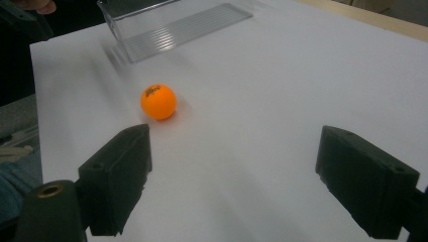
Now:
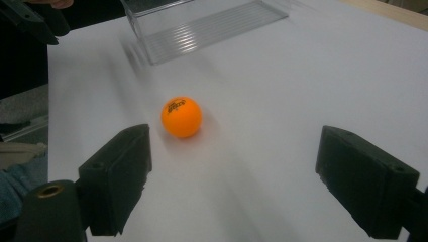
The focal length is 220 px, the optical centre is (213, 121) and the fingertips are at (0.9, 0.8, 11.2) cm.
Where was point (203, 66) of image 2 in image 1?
[179, 62]
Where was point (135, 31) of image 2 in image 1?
[115, 34]
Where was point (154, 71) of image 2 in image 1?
[135, 68]
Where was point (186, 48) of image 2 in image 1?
[162, 48]
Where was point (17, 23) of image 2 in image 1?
[12, 23]
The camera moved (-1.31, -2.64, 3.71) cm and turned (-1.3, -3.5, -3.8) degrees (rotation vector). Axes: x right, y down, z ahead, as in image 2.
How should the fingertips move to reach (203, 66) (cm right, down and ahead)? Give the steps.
Match in image 1: (179, 62)
Lens distortion: small, but the shift is too small to rely on once the turn is undone
Estimated depth ≈ 30.6 cm
Right of the camera ≈ -1.4 cm
Down from the camera ≈ -7.8 cm
From the fingertips = (right, down, depth) - fingertips = (-1.4, -7.8, 30.6) - (0.9, 0.8, 11.2) = (-2.3, -8.6, 19.4) cm
Between the fingers? no
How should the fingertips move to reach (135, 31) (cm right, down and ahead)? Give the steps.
Match in image 1: (115, 34)
Lens distortion: small
Corrected for the turn = (115, 34) rotated by (1.3, 3.5, 3.8) degrees = (136, 25)
Parallax in y = 25 - 31 = -6 px, too small to triangulate
Estimated depth ≈ 29.5 cm
Right of the camera = (x - centre x) · depth / focal length = (135 - 213) · 29.5 / 220 = -10.5 cm
Down from the camera = (y - centre y) · depth / focal length = (31 - 121) · 29.5 / 220 = -12.1 cm
From the fingertips = (right, down, depth) - fingertips = (-10.5, -12.1, 29.5) - (0.9, 0.8, 11.2) = (-11.4, -12.9, 18.3) cm
Between the fingers? no
